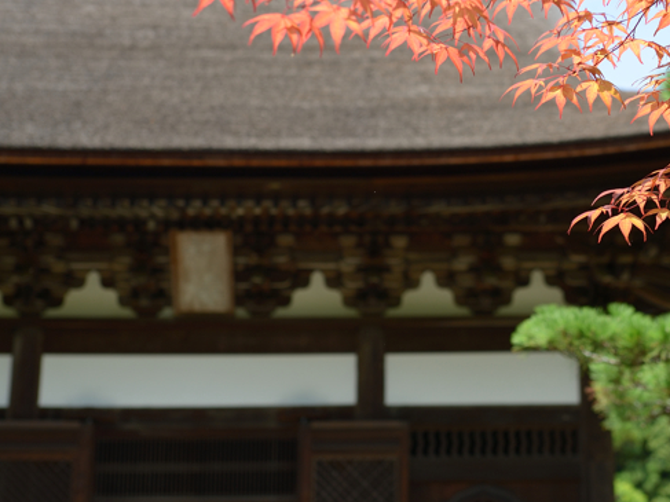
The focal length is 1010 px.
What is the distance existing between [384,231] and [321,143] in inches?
23.1

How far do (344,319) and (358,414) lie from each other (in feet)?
1.77

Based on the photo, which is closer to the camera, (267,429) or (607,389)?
(607,389)

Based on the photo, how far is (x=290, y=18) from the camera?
2348 mm

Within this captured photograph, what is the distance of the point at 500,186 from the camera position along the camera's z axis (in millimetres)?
4999

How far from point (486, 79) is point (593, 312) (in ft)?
8.19

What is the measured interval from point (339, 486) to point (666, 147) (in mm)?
2459

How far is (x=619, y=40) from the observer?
240 cm

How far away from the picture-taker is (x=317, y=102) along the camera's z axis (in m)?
6.05

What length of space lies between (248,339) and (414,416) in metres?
1.04

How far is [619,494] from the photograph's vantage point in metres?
17.5

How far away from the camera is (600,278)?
18.0 ft

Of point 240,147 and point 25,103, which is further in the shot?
point 25,103

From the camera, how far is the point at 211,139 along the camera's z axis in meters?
5.22

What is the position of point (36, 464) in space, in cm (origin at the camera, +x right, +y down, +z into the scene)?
(-156, 112, 554)

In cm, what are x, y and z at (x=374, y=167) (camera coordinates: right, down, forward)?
(20, -41, 493)

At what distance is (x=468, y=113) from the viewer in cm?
574

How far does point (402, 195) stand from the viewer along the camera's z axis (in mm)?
5101

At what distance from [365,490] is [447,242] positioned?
1395 mm

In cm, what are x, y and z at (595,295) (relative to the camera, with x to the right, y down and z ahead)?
(147, 25, 561)
